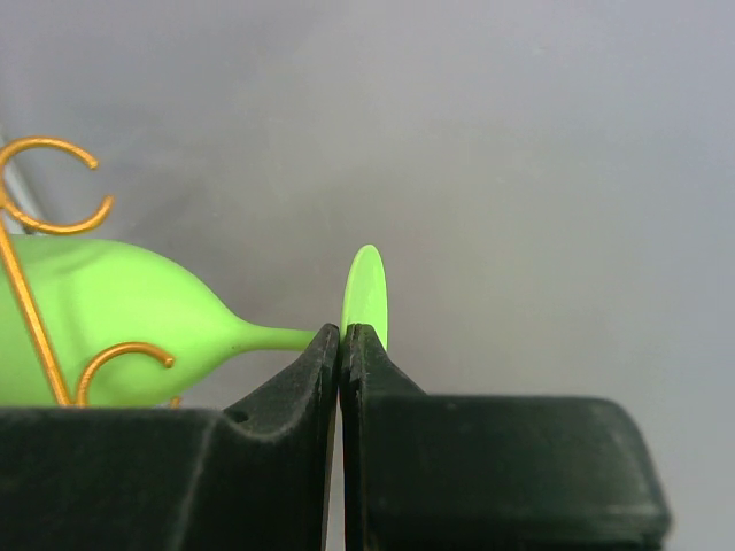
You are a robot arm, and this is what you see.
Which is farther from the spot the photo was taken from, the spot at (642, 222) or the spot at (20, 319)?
the spot at (642, 222)

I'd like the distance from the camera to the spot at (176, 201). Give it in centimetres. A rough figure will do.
~35 centimeters

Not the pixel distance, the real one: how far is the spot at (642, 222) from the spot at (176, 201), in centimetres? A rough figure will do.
~31 centimeters

